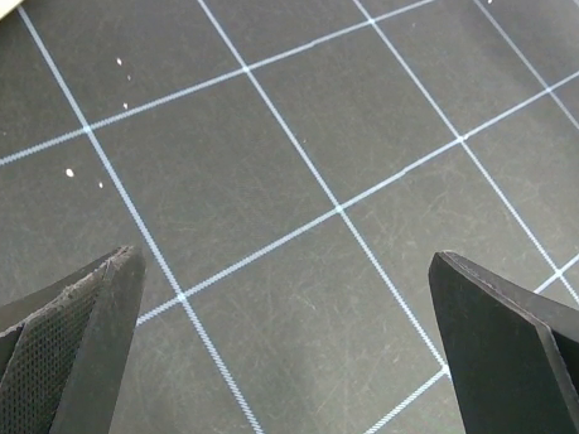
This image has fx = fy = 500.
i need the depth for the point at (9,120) About 10.4in.
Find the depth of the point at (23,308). About 3.9in.
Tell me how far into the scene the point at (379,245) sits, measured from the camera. About 11.5in.
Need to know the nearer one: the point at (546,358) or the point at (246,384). The point at (546,358).
